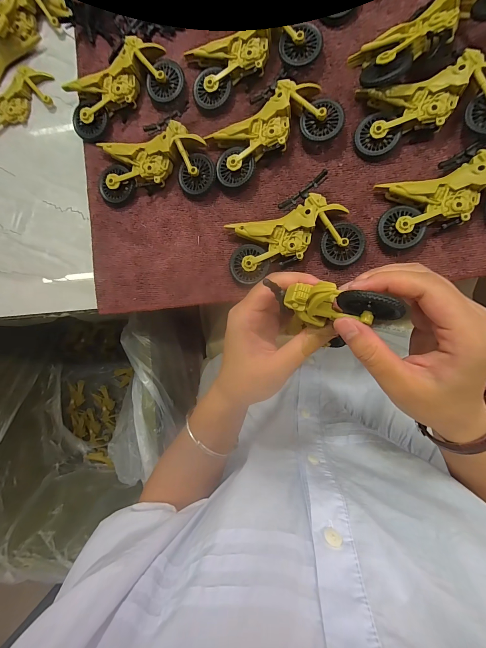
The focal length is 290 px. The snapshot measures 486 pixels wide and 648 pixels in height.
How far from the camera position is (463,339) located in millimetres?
150

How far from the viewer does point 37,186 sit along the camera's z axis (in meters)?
0.310

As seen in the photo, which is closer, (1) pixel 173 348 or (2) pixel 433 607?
(2) pixel 433 607

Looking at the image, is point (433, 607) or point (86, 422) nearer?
point (433, 607)

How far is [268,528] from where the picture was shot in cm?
18.9

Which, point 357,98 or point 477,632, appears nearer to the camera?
point 477,632

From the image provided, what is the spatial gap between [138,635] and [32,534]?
0.479 metres

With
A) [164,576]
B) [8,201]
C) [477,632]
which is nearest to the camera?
[477,632]

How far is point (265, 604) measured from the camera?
15.3 centimetres

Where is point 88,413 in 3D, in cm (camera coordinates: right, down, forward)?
(-40.9, 23.9, 75.7)

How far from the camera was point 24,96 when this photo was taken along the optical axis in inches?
11.79

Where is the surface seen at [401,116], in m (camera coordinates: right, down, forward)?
(0.131, -0.171, 0.236)

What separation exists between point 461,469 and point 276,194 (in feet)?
0.956

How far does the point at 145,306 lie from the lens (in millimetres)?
290

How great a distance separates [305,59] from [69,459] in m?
0.865

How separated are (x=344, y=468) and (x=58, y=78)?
0.484 m

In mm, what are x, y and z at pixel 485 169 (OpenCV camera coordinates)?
(187, -119, 221)

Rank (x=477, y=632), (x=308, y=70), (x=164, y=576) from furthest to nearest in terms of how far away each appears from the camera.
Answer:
(x=308, y=70) → (x=164, y=576) → (x=477, y=632)

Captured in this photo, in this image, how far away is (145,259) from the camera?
0.289 meters

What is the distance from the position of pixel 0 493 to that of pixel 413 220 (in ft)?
2.657

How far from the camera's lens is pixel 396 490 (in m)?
0.224

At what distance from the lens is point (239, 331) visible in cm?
21.3

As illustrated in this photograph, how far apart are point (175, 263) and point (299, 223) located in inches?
4.88
